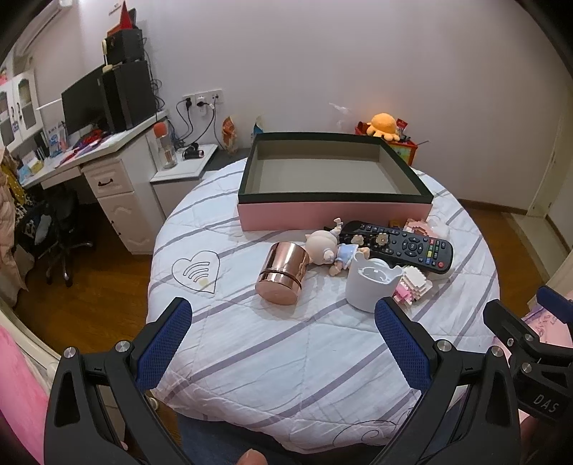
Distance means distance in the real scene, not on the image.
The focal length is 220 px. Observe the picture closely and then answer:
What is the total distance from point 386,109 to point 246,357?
4.517 feet

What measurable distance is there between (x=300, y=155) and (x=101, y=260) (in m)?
1.531

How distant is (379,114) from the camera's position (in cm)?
97.5

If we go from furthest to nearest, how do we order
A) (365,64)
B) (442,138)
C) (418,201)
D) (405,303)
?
(442,138) > (365,64) > (418,201) > (405,303)

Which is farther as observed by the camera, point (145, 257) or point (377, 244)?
point (145, 257)

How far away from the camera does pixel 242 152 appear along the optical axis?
1.201 metres

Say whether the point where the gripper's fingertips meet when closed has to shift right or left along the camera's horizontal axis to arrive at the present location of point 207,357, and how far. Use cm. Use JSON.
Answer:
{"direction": "left", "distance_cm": 7.0}

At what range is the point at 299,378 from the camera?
0.166m

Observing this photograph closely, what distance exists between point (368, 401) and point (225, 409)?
128 mm

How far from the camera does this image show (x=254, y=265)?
0.851ft

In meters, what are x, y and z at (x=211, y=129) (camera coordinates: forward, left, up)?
(1.175, 0.416, 0.639)

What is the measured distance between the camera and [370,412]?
134mm

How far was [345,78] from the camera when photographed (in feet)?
3.090

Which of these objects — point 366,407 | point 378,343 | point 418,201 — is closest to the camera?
point 366,407

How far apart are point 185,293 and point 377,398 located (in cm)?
22.9

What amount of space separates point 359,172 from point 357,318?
30.7 centimetres

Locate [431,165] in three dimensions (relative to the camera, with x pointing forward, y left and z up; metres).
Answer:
(1.271, -1.088, 0.507)

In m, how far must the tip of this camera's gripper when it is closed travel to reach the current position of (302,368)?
0.098

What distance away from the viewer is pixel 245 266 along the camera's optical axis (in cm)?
26.0

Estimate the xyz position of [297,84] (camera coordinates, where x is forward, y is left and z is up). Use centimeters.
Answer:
(99.0, -9.0, 81.8)

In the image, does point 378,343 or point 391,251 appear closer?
point 378,343

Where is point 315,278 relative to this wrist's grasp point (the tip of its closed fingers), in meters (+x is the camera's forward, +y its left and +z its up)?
(0.117, -0.040, -0.014)

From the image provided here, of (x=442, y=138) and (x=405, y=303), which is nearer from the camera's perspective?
(x=405, y=303)

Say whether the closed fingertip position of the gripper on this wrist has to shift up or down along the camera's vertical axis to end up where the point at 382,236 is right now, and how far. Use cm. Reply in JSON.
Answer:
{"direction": "up", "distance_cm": 3.3}

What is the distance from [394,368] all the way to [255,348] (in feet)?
0.446

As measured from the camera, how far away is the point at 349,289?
216 millimetres

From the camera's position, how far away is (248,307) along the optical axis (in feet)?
0.723
